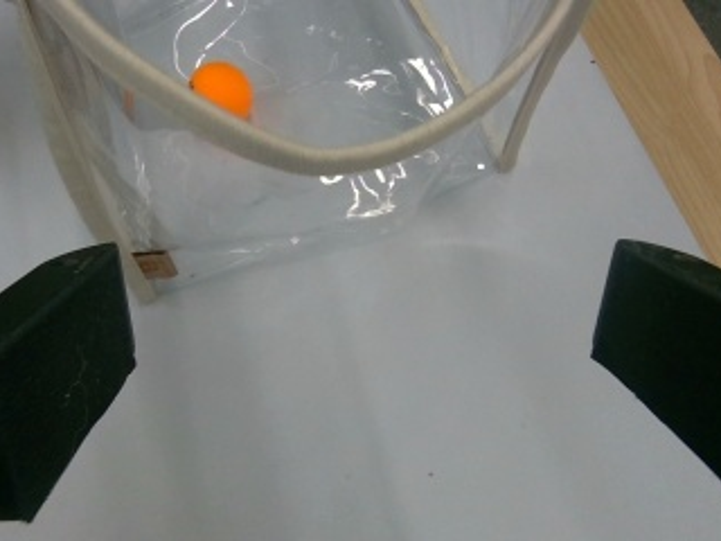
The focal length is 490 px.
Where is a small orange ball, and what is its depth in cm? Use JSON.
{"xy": [221, 84], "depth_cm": 29.4}
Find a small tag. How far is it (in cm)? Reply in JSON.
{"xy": [154, 262], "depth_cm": 25.8}
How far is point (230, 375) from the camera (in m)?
0.286
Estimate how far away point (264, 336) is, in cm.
29.2
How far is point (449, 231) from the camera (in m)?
0.304
